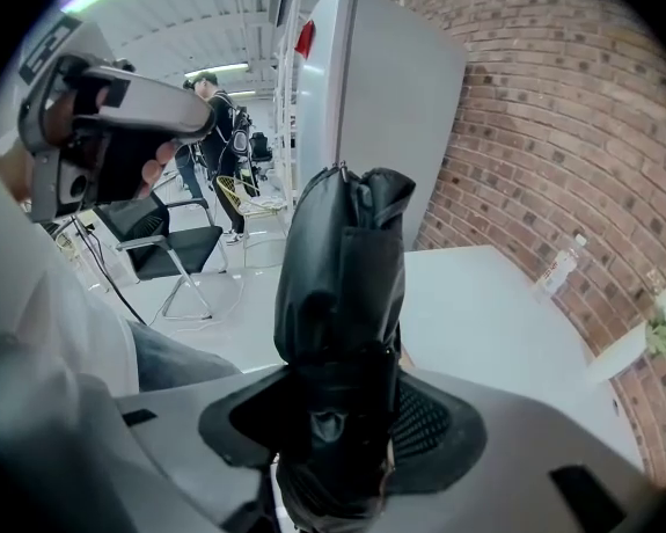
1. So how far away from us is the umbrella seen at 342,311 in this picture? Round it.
0.07 meters
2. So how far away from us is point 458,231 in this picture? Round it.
0.69 meters
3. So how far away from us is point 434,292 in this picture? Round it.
0.34 meters
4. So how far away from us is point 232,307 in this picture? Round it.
1.13 meters
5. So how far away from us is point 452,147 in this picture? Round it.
0.62 meters
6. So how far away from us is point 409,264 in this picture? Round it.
0.40 meters
